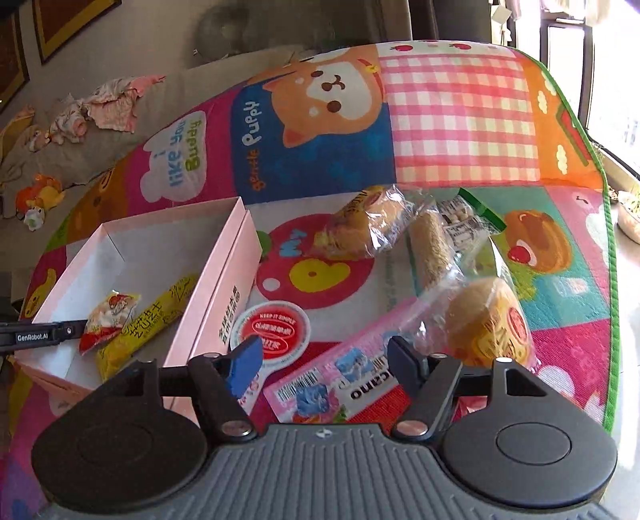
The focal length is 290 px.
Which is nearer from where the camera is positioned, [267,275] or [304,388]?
[304,388]

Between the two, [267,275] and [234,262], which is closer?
[234,262]

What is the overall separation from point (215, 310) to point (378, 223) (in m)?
0.147

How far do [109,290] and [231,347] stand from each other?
210mm

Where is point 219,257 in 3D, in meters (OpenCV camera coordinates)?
(-0.078, -0.010, 0.213)

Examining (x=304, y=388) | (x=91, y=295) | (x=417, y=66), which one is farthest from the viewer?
(x=417, y=66)

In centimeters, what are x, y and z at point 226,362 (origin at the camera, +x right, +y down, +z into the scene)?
(-3.5, 3.2, 9.9)

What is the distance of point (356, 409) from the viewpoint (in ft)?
0.516

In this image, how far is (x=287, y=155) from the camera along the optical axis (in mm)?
341

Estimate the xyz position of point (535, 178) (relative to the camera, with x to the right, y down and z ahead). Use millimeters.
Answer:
(271, -119, 303)

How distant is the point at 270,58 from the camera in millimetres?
769

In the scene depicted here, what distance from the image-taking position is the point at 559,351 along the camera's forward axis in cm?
17.3

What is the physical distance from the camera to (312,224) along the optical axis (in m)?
0.326

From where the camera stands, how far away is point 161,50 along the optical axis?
0.861m

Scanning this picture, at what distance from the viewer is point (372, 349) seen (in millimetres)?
183

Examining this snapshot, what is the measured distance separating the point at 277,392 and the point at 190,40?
131.0cm

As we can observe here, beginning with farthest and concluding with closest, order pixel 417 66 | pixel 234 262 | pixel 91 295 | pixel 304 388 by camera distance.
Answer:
pixel 417 66 → pixel 91 295 → pixel 234 262 → pixel 304 388

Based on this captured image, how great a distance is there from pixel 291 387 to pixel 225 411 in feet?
0.383

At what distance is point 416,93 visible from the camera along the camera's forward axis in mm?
299

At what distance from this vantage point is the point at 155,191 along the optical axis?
0.379 metres

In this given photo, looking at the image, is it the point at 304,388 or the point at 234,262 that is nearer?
the point at 304,388

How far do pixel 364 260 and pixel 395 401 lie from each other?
0.137 metres

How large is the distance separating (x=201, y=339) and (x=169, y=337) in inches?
3.28
